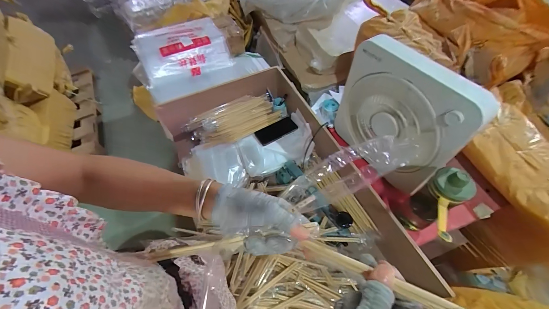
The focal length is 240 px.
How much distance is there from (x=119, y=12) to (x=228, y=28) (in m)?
1.469

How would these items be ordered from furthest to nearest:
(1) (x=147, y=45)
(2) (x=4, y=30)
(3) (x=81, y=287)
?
(2) (x=4, y=30) → (1) (x=147, y=45) → (3) (x=81, y=287)

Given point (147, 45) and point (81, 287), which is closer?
point (81, 287)

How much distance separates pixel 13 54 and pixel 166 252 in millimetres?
1977

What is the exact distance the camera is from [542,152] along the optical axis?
0.633 m

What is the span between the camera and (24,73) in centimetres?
143.4

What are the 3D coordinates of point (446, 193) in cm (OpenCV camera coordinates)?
(34.0, 7.7, 46.5)

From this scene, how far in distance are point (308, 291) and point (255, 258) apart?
0.563 ft

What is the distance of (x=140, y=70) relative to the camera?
119.6cm

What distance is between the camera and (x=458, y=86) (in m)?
0.445

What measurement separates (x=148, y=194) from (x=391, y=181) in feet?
2.077

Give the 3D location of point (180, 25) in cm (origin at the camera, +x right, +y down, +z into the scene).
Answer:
(-51.2, -70.5, 128.6)

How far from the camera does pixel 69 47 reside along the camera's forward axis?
175.9 centimetres

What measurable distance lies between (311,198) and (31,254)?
24.7 centimetres

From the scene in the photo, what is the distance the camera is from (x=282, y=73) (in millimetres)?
943

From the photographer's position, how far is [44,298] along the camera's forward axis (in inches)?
5.91

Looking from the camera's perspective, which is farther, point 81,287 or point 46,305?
point 81,287

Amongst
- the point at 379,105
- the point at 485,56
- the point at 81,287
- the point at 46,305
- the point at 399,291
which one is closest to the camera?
the point at 46,305

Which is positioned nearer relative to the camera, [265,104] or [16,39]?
[265,104]

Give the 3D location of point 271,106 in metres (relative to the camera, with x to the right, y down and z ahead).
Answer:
(-0.012, -0.200, 0.978)

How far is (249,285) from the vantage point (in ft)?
2.124

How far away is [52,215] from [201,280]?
223 millimetres

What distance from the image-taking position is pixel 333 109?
2.722ft
